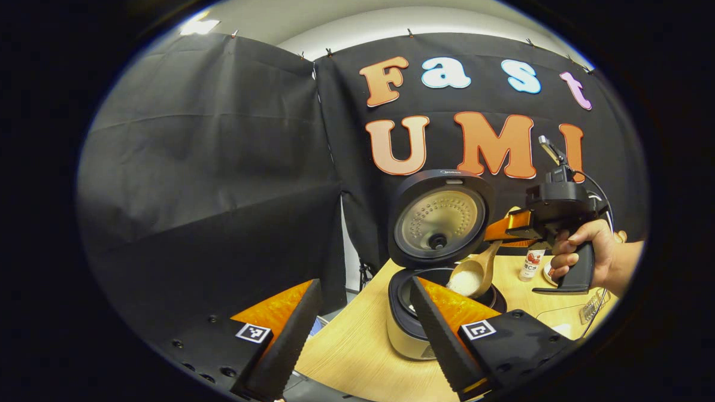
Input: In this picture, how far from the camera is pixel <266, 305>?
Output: 3.6 in
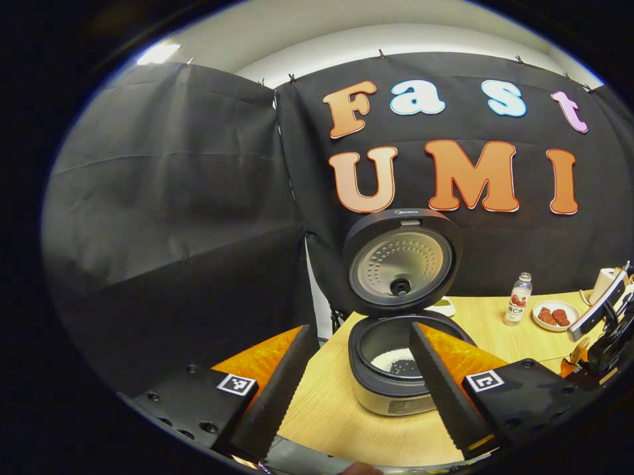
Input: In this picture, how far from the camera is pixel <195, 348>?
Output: 22.6 in
